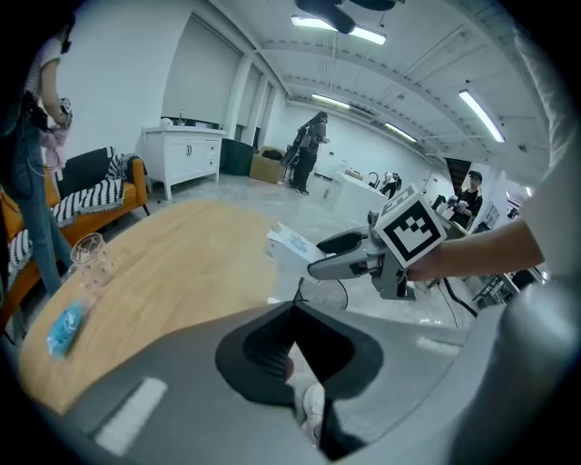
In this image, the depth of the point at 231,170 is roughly 7.9 ft.
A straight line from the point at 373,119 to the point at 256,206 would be 16.4 ft long.
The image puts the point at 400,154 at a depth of 13.0 ft.
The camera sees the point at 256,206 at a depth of 5.3 ft.
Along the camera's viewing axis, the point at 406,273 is 0.5 ft out.
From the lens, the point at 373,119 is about 11.0 ft away.
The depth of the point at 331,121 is 13.0 ft.
